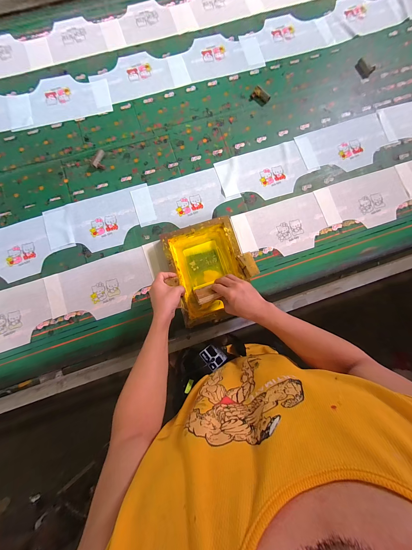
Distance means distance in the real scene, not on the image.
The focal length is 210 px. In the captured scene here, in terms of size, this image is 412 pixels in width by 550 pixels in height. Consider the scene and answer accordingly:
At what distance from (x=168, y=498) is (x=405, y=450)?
0.222 metres

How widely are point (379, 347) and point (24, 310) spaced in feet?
6.438

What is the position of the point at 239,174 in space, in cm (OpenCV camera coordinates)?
(10.5, -32.0, 68.0)

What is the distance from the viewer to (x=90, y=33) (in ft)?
2.471

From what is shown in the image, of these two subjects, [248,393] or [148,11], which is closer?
[248,393]

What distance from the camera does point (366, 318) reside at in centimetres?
152.1

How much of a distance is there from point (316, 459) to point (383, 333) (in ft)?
5.637

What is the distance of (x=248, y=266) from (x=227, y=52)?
0.777m

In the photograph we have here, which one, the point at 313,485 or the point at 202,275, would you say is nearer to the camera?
the point at 313,485

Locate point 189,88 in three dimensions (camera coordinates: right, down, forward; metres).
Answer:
(-0.055, -0.637, 0.731)

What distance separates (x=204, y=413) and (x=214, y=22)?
1.208 metres

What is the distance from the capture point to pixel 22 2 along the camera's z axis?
0.791 m

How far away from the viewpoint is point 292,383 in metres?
0.318

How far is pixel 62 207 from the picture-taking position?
2.122 ft

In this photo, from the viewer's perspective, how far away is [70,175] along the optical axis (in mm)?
671

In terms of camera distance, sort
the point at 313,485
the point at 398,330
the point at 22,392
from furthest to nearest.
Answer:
the point at 398,330
the point at 22,392
the point at 313,485

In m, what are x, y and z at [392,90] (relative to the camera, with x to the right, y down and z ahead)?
(0.635, -0.626, 0.728)

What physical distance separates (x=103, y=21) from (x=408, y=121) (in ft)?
3.637

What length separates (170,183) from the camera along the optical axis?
672 mm

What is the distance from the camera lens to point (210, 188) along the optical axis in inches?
26.35

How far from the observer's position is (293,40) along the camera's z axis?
75.9 cm

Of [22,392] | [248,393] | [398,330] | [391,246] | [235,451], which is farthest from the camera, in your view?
[398,330]
